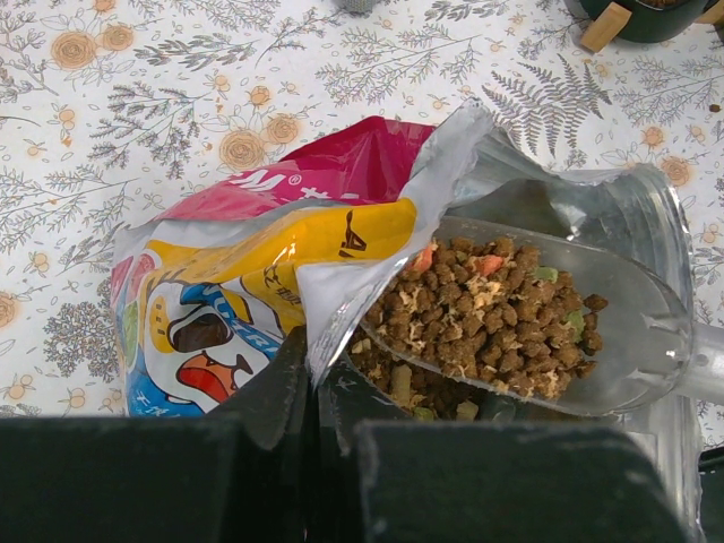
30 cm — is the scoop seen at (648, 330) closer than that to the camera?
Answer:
yes
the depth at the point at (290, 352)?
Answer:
11.7 cm
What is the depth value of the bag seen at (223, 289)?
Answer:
15.4 cm
